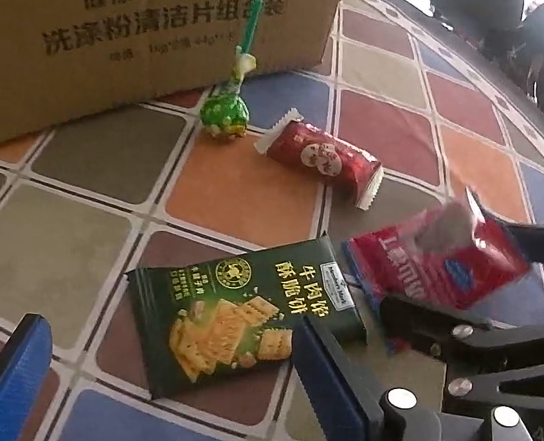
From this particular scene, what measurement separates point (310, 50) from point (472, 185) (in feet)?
0.448

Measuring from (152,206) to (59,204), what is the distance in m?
0.045

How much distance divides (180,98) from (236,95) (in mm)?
46

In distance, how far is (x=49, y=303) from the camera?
139 millimetres

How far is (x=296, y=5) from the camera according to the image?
20.9 centimetres

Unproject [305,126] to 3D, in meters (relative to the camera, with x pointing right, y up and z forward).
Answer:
(0.018, 0.048, 0.202)

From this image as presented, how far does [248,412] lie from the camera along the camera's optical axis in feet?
0.439

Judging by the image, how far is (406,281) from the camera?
0.532 ft

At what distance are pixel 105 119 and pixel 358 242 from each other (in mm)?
151

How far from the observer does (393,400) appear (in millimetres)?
78

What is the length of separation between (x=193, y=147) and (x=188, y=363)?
0.377 ft

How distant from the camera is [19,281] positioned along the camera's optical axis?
5.53 inches

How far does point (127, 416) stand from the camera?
0.122 meters

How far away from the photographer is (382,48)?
0.314 meters

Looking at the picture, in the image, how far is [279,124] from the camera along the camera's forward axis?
0.203m

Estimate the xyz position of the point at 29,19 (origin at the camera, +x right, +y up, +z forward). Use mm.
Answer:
(-101, 90, 132)

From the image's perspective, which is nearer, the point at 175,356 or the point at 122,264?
the point at 175,356

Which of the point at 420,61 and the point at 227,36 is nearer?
the point at 227,36

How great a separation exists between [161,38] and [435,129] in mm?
189

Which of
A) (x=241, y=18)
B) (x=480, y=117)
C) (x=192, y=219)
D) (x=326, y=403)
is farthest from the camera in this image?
(x=480, y=117)

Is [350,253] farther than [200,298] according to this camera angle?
Yes

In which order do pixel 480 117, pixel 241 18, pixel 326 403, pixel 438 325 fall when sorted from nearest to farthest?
pixel 326 403 < pixel 438 325 < pixel 241 18 < pixel 480 117

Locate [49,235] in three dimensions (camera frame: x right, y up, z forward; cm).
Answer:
(-9.8, -0.7, 15.6)
